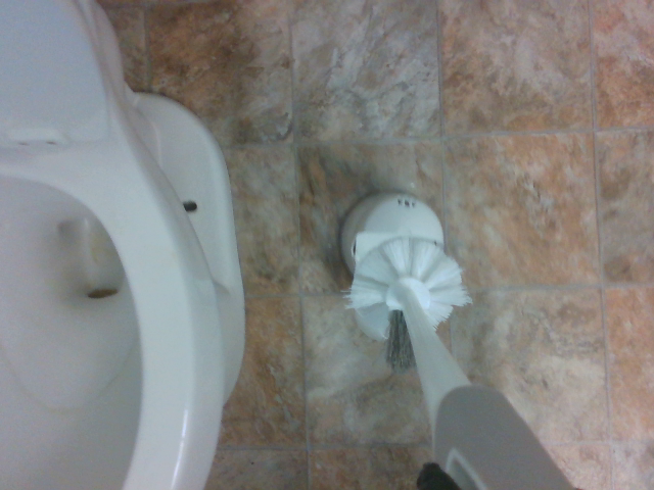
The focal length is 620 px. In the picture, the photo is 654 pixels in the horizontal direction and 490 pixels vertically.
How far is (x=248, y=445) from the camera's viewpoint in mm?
816

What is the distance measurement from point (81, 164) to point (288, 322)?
0.410m

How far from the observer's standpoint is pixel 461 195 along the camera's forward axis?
813mm

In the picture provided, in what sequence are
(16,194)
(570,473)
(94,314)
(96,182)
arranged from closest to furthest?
(96,182) < (16,194) < (94,314) < (570,473)

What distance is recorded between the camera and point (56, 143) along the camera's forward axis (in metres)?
0.431

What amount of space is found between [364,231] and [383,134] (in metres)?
0.214

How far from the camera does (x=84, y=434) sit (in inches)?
24.16

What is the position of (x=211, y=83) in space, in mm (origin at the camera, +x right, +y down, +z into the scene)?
(-157, -207, 829)

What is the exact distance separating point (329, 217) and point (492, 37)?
31.8 centimetres

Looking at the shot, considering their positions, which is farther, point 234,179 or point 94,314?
point 234,179

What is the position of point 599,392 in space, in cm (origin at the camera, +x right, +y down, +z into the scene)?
(34.6, 19.8, 79.9)

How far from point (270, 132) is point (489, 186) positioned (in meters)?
0.298

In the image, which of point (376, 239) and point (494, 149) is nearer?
point (376, 239)

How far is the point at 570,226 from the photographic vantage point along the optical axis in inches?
31.76

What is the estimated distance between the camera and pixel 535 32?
815 millimetres

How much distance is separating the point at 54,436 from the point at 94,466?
0.234 feet

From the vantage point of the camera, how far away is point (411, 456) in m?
0.807

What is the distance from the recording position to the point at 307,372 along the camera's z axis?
816mm

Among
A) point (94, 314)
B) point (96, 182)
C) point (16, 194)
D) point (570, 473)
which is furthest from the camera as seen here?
point (570, 473)

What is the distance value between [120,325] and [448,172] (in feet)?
1.464

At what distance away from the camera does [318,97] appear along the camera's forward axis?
82.5 centimetres

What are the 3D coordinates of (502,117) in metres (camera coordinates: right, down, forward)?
(0.227, -0.157, 0.814)
